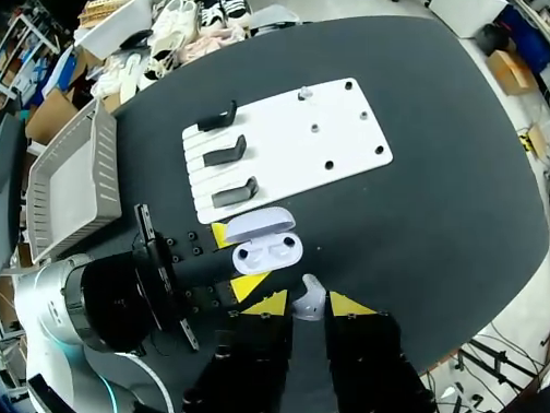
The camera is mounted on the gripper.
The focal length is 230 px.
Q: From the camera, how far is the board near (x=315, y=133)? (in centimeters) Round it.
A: 32 centimeters.
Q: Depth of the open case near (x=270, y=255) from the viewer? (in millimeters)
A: 156 millimeters.
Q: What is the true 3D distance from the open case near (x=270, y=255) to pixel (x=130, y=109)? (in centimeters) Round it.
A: 45 centimeters.
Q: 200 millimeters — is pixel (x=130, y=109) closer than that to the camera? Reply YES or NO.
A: NO.
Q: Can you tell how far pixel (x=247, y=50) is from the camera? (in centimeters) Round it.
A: 37 centimeters.
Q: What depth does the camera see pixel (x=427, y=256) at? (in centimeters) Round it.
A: 29 centimeters.
